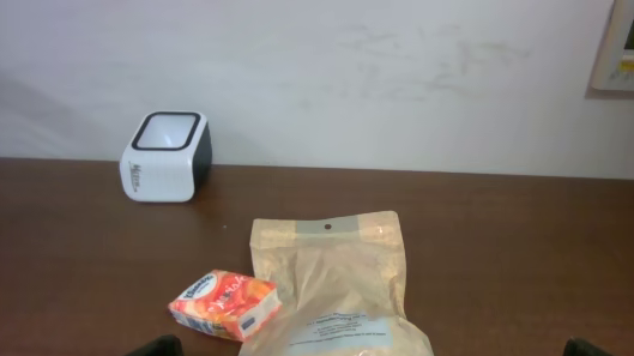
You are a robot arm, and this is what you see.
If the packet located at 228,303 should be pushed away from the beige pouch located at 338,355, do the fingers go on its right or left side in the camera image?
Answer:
Right.
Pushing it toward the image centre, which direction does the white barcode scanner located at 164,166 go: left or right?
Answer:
Right.
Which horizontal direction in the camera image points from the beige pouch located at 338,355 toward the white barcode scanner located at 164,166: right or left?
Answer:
Left.
